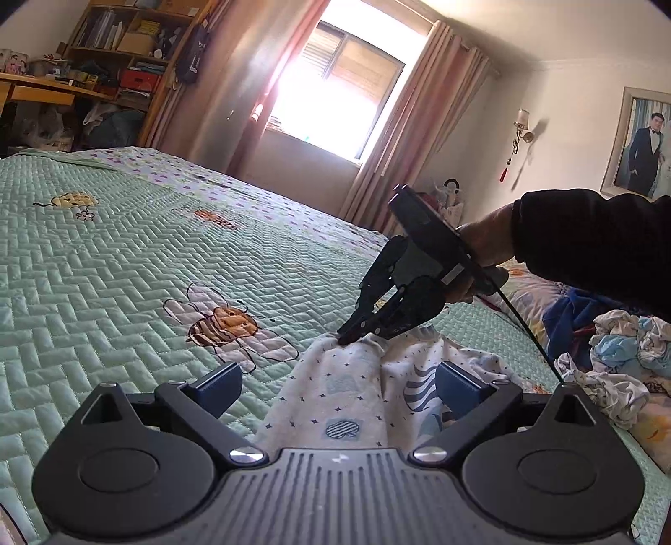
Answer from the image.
Out of the spot at pixel (542,250) and the spot at pixel (391,82), the one further from the camera is the spot at pixel (391,82).
In camera coordinates, the spot at pixel (121,227) has a depth of 0.36 metres.
Comparing how far the spot at pixel (206,326) and the spot at pixel (125,252) are from the camera, the farther is the spot at pixel (125,252).
From where the picture was taken, the spot at pixel (477,216) is about 2.34 metres away.
The distance from the camera to the spot at pixel (334,213) is 2.54 metres.
The spot at pixel (542,250) lies at a distance from the spot at pixel (121,227) of about 0.54 metres.
